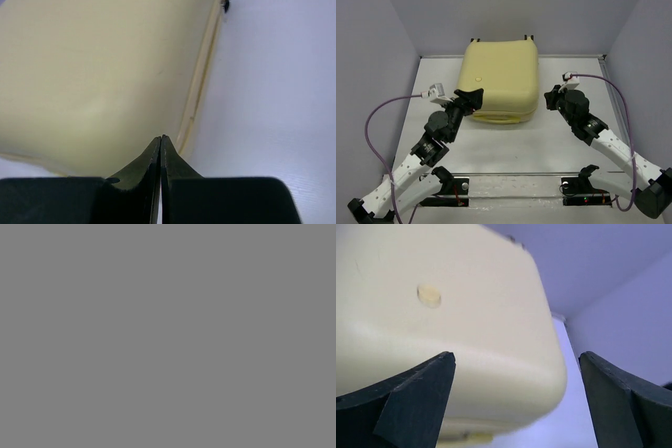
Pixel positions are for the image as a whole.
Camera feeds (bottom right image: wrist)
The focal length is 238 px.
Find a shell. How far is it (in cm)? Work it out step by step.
Position in the image: (439, 302)
Opposite edges: (417, 296), (441, 296)
Size in the image = 441 − 417 = 24 px
Physical size ≈ 2.6 cm
Distance = focal length × physical size ÷ size in the image = 238 × 2.6 ÷ 24 = 25.8 cm
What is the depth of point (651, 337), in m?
0.801
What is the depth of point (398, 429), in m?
0.085
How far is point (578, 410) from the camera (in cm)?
73.7
